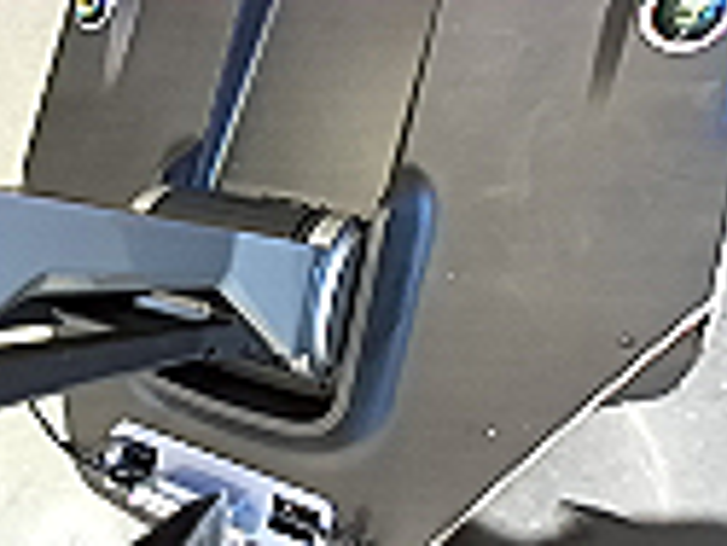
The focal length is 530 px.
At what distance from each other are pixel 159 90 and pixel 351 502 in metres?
0.417

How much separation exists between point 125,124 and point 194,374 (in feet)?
0.859

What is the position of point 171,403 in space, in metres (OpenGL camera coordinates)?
(-0.173, -0.118, -0.461)

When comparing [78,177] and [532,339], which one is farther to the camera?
[78,177]

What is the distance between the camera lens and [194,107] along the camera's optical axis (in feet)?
1.607

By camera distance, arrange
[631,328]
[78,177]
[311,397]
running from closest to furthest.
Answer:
[631,328]
[311,397]
[78,177]

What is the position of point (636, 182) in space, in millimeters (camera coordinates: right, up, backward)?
(187, 62, -380)

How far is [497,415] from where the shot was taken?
14.82 inches

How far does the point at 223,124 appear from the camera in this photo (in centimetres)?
50.4

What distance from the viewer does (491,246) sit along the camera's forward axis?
0.394 m

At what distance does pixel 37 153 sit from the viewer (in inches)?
21.29

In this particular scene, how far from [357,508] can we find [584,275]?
0.235 metres

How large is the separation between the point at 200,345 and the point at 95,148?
356 mm

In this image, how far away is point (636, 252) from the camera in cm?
37.4

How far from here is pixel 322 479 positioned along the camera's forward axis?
0.404 m

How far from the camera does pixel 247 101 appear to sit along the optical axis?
20.31 inches

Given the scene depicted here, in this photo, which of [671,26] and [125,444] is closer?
[671,26]

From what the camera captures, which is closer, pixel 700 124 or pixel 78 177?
pixel 700 124

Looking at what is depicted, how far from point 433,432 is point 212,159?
32.4 centimetres

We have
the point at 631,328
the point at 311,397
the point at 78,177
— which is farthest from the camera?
the point at 78,177

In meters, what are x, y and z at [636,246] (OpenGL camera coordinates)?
(0.185, 0.018, -0.374)

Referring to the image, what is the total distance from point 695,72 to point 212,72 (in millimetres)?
390

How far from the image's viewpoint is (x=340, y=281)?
36.1 centimetres
